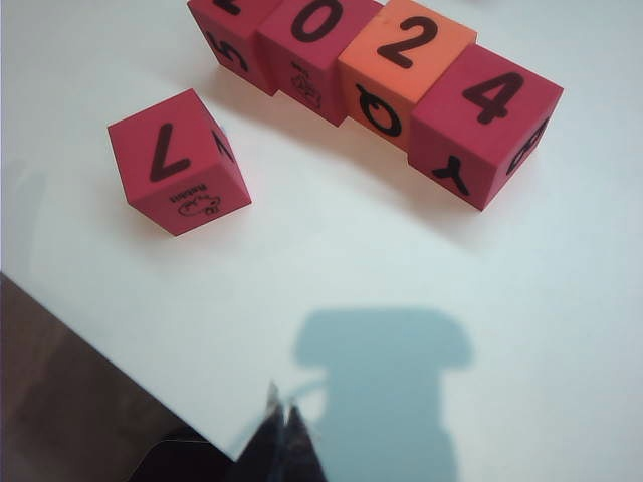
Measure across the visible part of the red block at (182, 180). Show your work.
Physical span ≈ 6.9 cm
Opposite edges: (150, 107), (201, 224)
Span in the image = √((201 - 150)² + (224 - 107)²) = 128 px
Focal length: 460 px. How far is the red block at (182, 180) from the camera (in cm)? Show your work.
Distance from the camera = focal length × physical span / span in the image = 460 × 6.9 / 128 = 24.8 cm
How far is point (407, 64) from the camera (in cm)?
22.8
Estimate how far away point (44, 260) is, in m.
0.282
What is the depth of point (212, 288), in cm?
25.8
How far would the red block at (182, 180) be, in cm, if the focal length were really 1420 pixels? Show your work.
Distance from the camera = focal length × physical span / span in the image = 1420 × 6.9 / 128 = 76.5 cm
